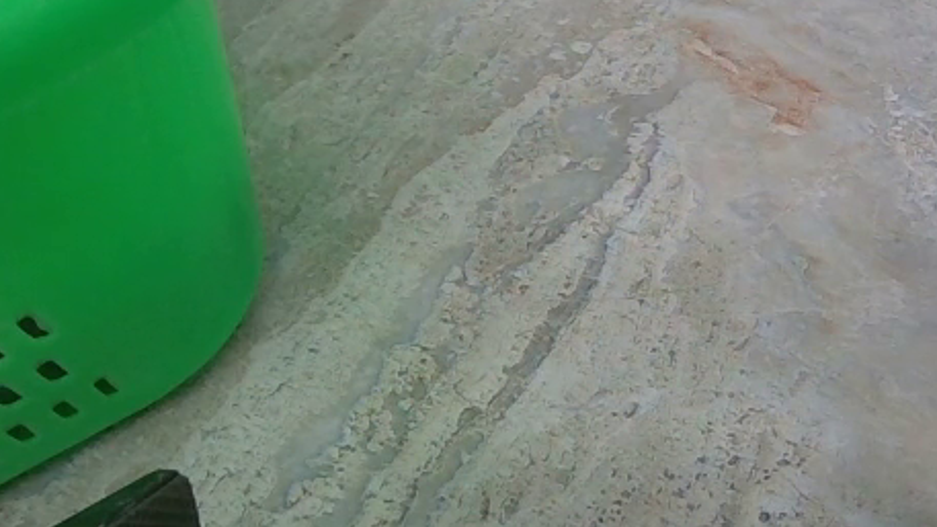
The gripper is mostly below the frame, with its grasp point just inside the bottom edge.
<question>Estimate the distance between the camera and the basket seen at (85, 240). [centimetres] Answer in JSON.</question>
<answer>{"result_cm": 11.9}</answer>
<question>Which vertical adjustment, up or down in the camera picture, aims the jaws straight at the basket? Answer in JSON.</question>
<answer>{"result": "up"}</answer>
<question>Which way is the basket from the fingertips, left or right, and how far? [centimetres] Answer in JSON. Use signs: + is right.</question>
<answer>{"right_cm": -7.5}</answer>
